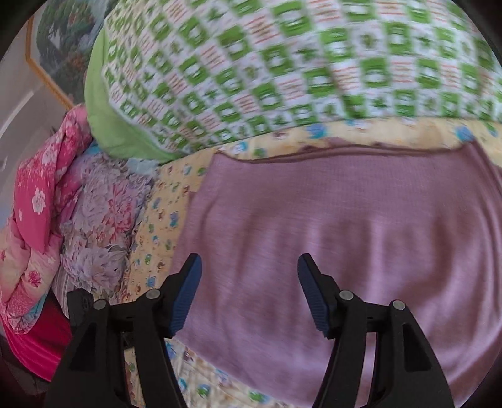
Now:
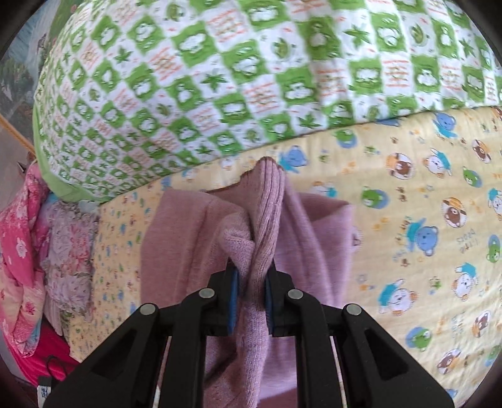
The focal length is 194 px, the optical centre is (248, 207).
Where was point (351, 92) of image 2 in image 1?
out of view
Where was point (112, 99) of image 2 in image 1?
[302, 1]
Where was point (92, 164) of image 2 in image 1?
[191, 91]
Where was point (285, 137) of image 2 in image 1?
[451, 115]
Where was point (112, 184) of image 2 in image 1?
[203, 129]
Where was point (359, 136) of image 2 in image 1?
out of view
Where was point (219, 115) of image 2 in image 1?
[414, 72]
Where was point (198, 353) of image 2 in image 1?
on the gripper
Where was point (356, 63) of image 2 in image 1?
out of view
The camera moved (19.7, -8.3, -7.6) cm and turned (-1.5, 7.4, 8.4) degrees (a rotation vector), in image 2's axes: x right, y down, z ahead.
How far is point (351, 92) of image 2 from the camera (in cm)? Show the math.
Same point in image 1: out of view, so can't triangulate
Depth ≈ 15.2 cm
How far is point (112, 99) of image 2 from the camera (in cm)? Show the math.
Same point in image 1: (302, 1)
Lens distortion: too large to triangulate
Depth ≈ 18.4 cm
